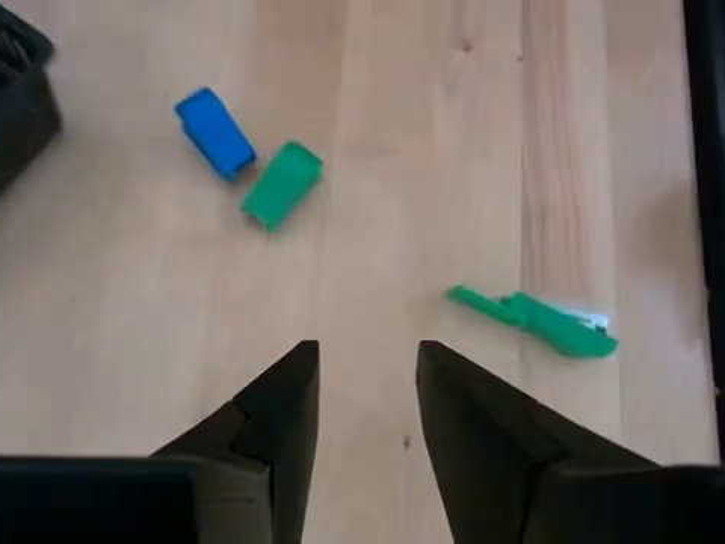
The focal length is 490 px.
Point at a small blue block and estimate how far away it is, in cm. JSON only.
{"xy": [212, 129], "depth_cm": 21.5}
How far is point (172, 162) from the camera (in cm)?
23.0
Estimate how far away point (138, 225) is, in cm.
22.2
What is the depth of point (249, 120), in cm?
23.8
